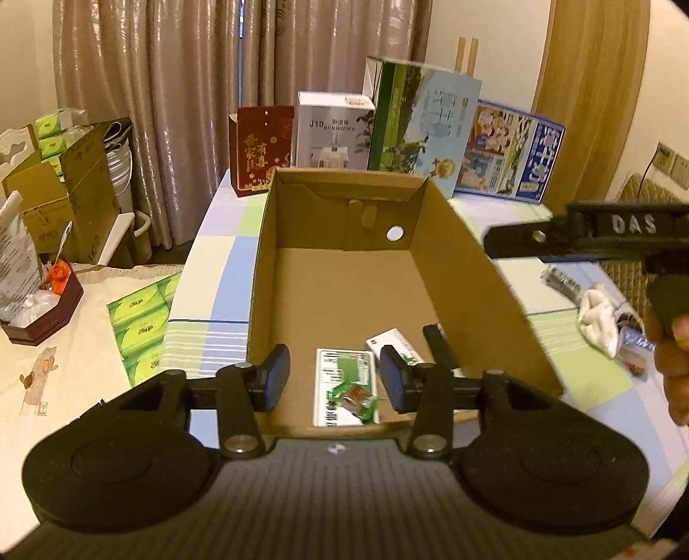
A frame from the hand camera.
Comparing how far the small green-wrapped sweet at (355, 396) and the crumpled white wrapper at (597, 319) are from the camera, the farther is the crumpled white wrapper.
Seen from the camera, the surface at (544, 325) lies at a depth of 40.0cm.
The real-world distance between the dark foil packet at (564, 280) and the flat white-and-green printed carton at (340, 366) is approximately 42.2cm.
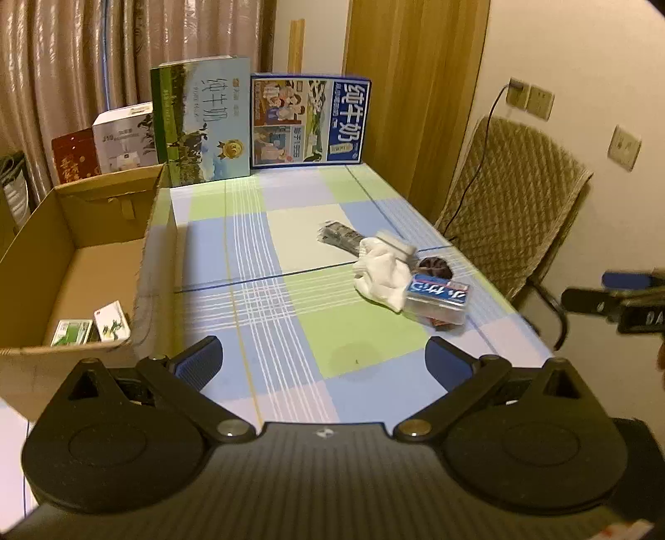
Comparing how far the counter at (290, 258) and the surface at (259, 76) are from the camera, the farther is the surface at (259, 76).
Seen from the camera, the open brown cardboard box at (75, 266) lies at a depth of 39.7cm.
The real-world distance between the surface at (451, 451) and the dark printed packet at (339, 234) is approximately 45.0cm.
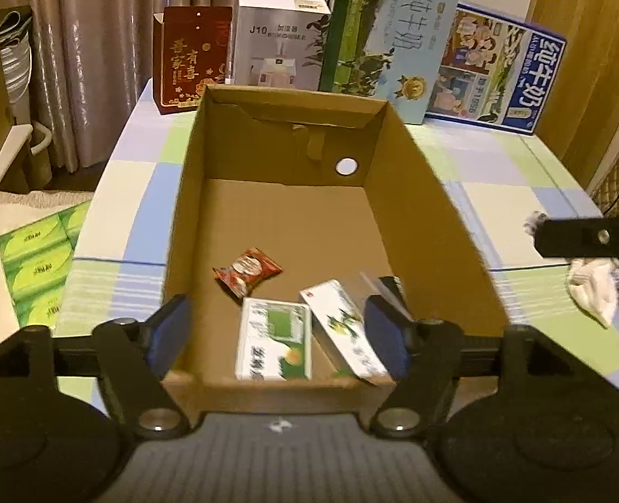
Comparing how far the surface at (74, 161) and the red gift box at (195, 58) are from the camera, the farther is the surface at (74, 161).
Seen from the camera, the open cardboard box at (427, 206) lies at a depth of 35.9cm.
The real-world distance between the red snack packet at (247, 270) and the checked tablecloth at (582, 341) is approximately 39.7cm.
